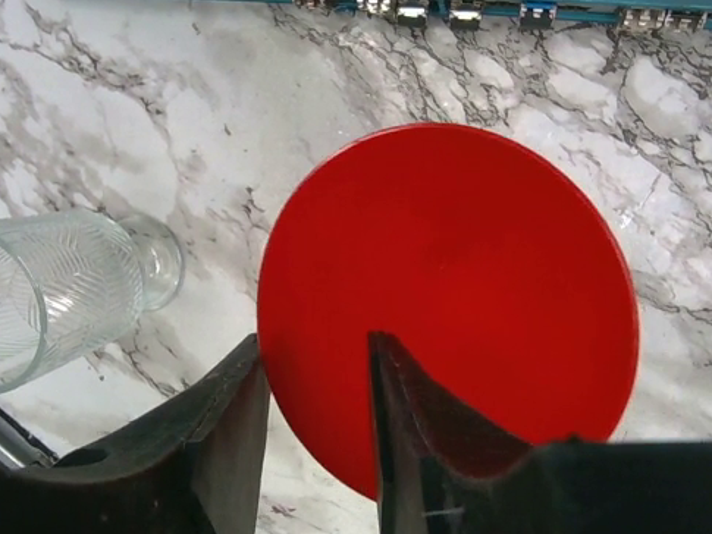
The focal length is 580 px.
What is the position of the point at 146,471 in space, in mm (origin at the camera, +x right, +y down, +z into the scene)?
(-24, 23, 64)

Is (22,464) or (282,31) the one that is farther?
(22,464)

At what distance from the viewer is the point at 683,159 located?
25.8 centimetres

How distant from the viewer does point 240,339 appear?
1.052ft

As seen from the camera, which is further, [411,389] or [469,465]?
[411,389]

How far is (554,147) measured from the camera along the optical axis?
269 mm

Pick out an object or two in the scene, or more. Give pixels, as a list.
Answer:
- clear tumbler [22,297]
- red wine glass [457,280]

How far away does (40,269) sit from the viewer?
0.698 ft

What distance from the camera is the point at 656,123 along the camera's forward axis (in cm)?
25.8

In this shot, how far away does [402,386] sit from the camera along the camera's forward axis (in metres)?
0.10

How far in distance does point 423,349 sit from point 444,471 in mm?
92

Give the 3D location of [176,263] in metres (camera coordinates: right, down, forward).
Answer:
(-0.099, -0.002, 0.317)

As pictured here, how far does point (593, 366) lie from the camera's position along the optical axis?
14.1 centimetres

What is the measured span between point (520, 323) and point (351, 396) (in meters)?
0.05

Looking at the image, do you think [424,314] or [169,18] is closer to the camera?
[424,314]

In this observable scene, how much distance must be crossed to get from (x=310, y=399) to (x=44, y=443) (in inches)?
11.73

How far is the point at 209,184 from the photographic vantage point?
309 millimetres

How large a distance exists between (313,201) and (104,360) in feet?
0.83
